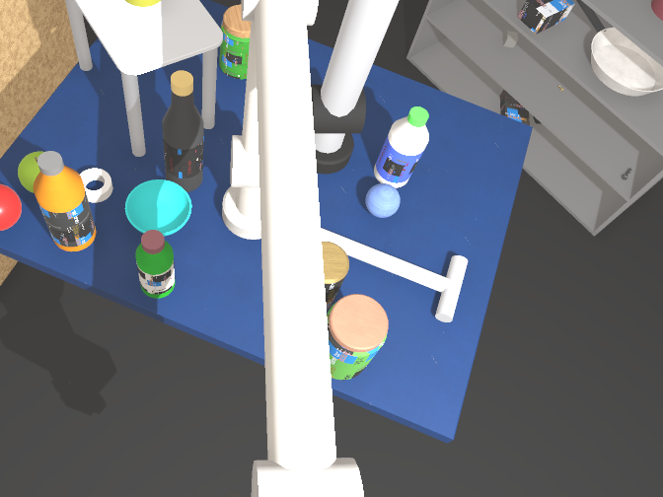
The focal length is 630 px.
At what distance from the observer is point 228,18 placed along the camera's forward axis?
3.490ft

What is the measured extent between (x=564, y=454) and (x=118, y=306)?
1.228 meters

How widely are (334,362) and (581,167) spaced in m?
1.595

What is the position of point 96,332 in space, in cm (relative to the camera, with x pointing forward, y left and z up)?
(159.8, 60.3, -21.6)

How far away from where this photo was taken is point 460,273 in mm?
1017

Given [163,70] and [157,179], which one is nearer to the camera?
[157,179]

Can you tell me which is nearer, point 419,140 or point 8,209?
point 8,209

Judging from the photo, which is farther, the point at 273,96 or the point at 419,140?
the point at 419,140

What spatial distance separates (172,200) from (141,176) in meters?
0.072

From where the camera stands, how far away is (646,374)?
1.847 meters

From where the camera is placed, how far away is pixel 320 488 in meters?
0.481

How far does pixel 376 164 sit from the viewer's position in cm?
110.0

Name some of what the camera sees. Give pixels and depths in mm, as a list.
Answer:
- jar (235, 43): 1075 mm
- bottle (184, 135): 898 mm
- hammer (410, 271): 1004 mm
- bowl (158, 206): 996 mm

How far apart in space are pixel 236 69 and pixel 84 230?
0.413 meters

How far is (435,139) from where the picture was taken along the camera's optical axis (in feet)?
3.852

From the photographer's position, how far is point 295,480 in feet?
1.585

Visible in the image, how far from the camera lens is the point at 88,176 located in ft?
3.226

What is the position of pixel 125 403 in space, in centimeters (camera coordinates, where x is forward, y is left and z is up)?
(153.0, 50.3, -38.0)
